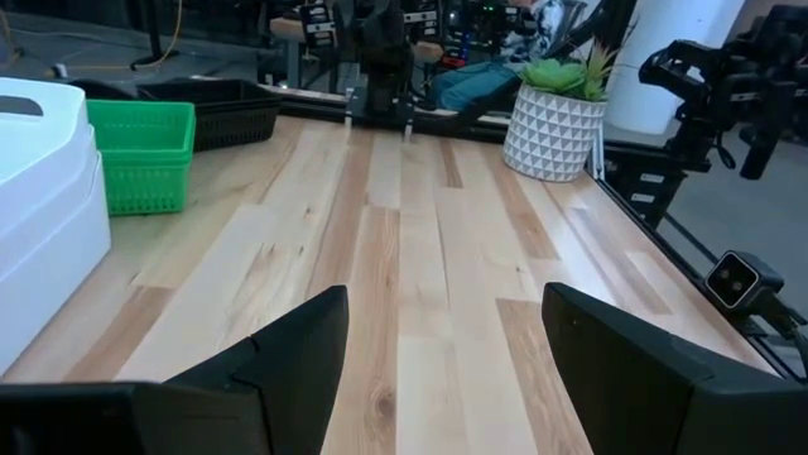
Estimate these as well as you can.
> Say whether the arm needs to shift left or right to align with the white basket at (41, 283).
Left
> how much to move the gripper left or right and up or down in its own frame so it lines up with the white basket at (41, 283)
Left: 25.4 cm, down: 6.8 cm
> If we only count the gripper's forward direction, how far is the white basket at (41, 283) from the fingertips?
14.3 cm
